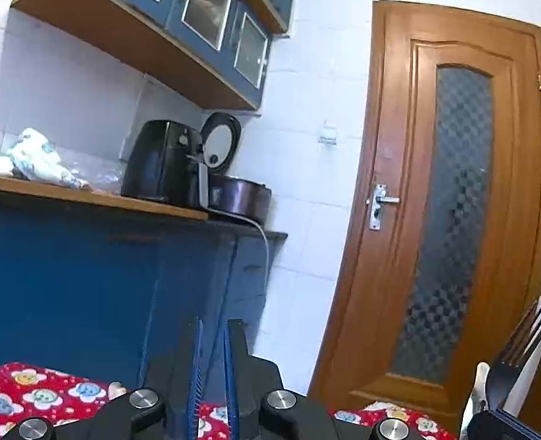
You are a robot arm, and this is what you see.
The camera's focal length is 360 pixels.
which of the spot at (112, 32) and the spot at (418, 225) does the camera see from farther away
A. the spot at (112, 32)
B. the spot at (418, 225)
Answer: B
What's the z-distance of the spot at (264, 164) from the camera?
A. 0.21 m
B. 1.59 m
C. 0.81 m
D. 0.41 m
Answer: B
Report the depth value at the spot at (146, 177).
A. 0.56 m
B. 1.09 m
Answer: B
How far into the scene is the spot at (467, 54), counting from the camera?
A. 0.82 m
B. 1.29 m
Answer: B
